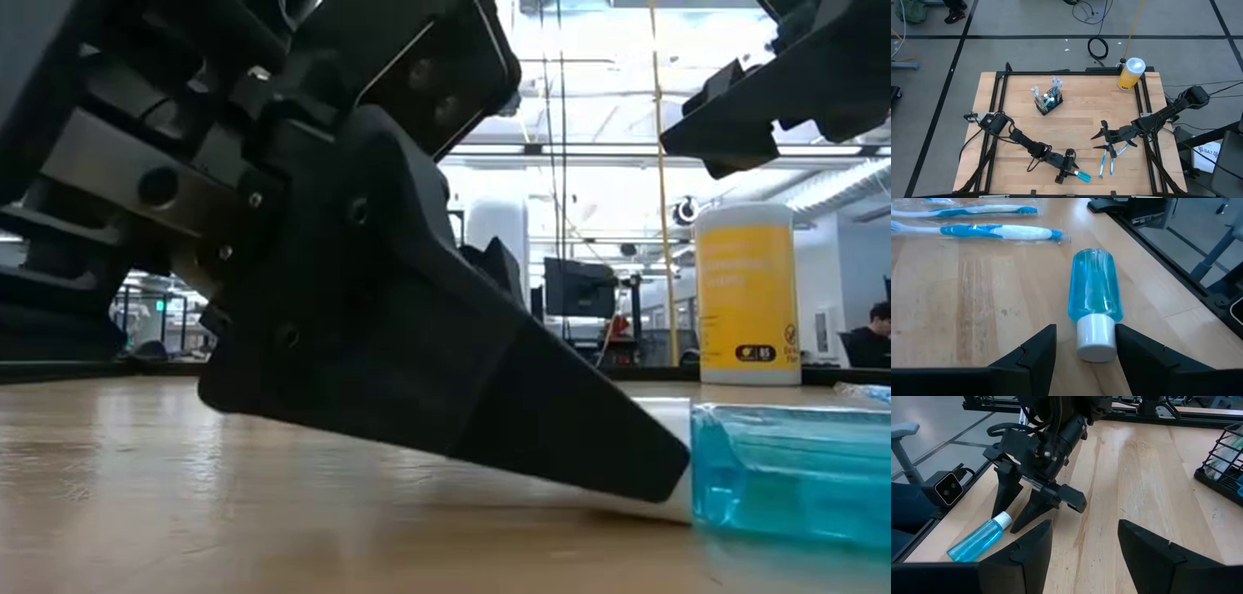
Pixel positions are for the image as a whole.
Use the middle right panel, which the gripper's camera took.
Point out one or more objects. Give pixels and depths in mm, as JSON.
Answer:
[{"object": "blue bottle", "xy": [1094, 292], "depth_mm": 113}]

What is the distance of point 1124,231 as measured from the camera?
0.701 feet

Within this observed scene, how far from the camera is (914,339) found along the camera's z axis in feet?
0.35

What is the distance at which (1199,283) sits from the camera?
0.16 meters

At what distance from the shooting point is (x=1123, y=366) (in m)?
0.09

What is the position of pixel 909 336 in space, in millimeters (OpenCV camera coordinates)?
(-96, 23, 106)

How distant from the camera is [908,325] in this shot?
4.37 inches

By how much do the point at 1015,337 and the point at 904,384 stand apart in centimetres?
7.6

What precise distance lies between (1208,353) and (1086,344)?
8.3 cm

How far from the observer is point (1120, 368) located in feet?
0.34

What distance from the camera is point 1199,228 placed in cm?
200.3

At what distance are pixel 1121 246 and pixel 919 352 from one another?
0.19 meters

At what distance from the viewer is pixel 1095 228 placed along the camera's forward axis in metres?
0.21

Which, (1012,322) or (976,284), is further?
(976,284)

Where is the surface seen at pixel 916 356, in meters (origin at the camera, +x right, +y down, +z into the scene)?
(-0.085, 0.033, 0.099)

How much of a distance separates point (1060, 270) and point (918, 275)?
11.4 cm

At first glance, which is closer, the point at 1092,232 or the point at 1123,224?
the point at 1092,232

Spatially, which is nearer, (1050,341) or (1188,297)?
(1050,341)
